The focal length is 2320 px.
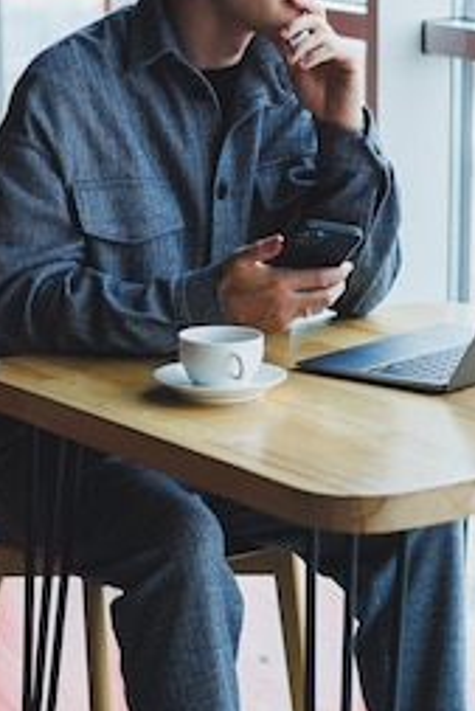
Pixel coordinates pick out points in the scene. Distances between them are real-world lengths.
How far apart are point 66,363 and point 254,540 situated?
0.35 metres

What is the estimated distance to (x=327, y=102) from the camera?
276 cm

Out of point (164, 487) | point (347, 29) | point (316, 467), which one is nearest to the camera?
point (316, 467)

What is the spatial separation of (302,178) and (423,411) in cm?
56

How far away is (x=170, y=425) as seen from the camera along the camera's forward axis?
2.24 meters

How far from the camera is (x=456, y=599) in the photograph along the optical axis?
2659 millimetres

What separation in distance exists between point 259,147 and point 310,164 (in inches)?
3.0

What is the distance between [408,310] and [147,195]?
37 cm

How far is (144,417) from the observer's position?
228 centimetres

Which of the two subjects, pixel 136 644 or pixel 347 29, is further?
pixel 347 29

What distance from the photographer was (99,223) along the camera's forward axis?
265cm

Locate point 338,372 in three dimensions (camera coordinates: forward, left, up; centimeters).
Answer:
(247, -11, -2)

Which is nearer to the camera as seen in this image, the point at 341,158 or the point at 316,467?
the point at 316,467

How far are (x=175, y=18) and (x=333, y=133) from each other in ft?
0.75

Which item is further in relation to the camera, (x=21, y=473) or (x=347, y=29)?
(x=347, y=29)

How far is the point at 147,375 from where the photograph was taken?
2478mm

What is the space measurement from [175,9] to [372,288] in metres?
0.40

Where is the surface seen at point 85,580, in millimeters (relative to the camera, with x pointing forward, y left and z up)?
(2641, 172, -255)

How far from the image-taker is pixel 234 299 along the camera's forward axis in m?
2.51

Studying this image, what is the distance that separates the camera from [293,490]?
2017mm

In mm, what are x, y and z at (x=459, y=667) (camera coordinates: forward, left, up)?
(2668, -256, -360)

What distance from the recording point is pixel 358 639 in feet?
8.98

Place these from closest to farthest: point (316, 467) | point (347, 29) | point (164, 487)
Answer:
point (316, 467), point (164, 487), point (347, 29)
